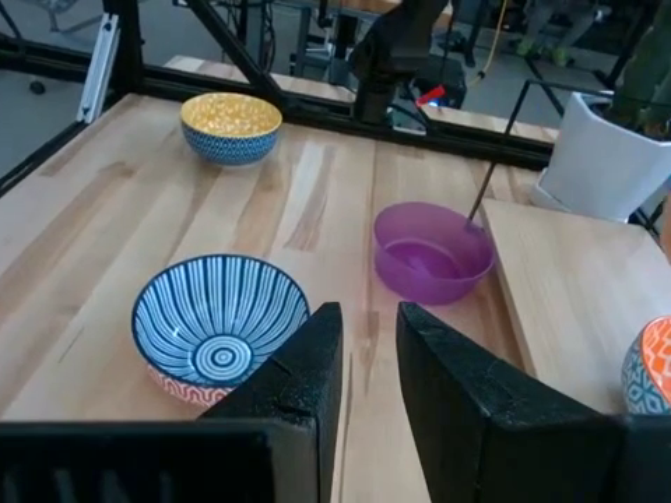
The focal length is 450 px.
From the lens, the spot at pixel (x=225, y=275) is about 356 mm away.
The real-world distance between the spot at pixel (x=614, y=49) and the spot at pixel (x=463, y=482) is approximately 5544 mm.
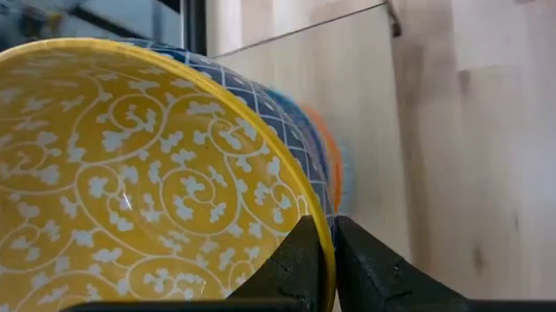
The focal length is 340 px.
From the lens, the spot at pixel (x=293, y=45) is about 315 mm away.
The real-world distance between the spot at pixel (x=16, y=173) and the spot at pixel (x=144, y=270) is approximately 61 mm.
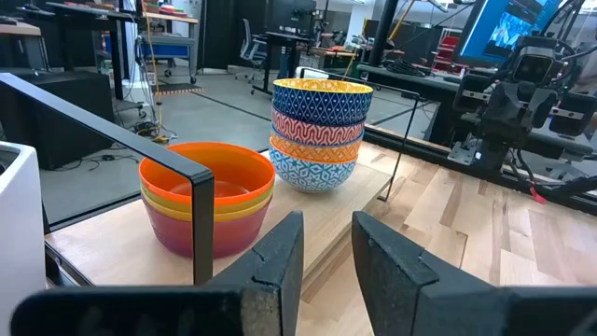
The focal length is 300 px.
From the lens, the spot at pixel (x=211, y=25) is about 5188 mm away.
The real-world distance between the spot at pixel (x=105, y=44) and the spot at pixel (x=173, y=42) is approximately 1244 mm.
